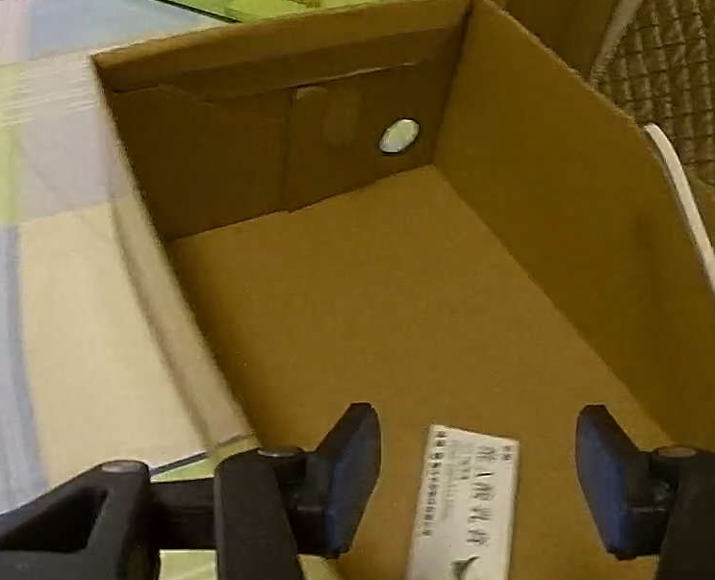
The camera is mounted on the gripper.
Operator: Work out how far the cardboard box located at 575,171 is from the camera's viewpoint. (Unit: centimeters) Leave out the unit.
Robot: 34.4
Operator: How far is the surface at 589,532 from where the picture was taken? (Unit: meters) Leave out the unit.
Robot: 0.310
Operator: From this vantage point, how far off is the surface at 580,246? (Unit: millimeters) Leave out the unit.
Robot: 359
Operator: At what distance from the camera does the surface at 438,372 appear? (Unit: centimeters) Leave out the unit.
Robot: 36.0
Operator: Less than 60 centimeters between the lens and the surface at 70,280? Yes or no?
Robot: yes
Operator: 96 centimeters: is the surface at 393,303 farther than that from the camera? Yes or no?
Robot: no
